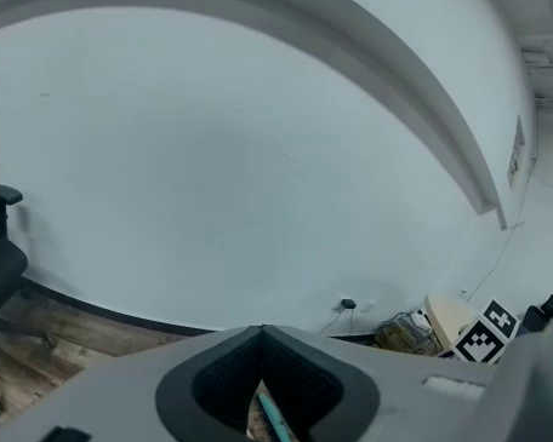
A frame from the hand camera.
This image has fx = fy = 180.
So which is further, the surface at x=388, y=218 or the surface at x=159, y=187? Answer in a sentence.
Seen from the camera, of the surface at x=388, y=218 and the surface at x=159, y=187 the further one is the surface at x=388, y=218.

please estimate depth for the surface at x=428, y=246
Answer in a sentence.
The depth of the surface at x=428, y=246 is 102.6 cm.

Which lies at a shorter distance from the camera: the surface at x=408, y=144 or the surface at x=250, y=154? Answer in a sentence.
Of the surface at x=408, y=144 and the surface at x=250, y=154, the one in front from the camera's view is the surface at x=250, y=154.

